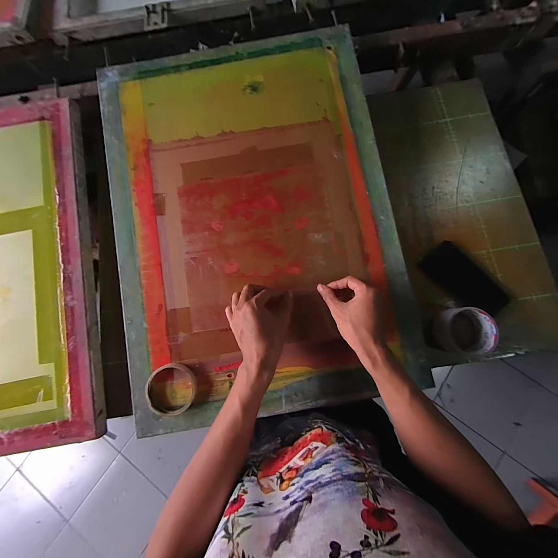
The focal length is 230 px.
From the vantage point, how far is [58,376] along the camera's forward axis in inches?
16.80

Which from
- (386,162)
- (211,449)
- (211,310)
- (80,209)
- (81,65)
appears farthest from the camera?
(81,65)

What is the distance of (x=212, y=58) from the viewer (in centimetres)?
50.4

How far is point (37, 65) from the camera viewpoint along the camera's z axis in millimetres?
621

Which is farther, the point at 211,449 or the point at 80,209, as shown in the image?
the point at 80,209

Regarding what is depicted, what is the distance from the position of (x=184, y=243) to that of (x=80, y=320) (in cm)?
24.5

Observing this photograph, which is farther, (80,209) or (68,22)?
(68,22)

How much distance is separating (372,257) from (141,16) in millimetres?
755

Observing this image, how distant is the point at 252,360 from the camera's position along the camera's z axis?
34.2cm

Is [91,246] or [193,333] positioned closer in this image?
[193,333]

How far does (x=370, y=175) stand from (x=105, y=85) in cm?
58.4

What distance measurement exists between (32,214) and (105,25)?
46.9 cm

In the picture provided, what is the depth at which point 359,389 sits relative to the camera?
420 mm

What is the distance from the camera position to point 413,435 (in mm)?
315

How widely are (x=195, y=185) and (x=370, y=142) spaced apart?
35.7 centimetres

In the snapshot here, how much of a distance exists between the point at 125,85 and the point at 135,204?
0.266 meters

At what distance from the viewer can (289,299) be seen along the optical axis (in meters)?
0.409

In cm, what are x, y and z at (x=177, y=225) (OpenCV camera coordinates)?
(-19.7, -10.3, 45.7)

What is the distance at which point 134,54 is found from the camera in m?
0.596

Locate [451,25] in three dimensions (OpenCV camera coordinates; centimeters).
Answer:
(39.5, -58.0, 53.8)

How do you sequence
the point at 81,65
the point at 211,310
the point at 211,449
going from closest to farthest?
the point at 211,449 < the point at 211,310 < the point at 81,65

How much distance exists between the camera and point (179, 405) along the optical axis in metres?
0.420

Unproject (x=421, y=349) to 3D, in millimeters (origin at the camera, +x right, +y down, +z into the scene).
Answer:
(258, 128, 425)
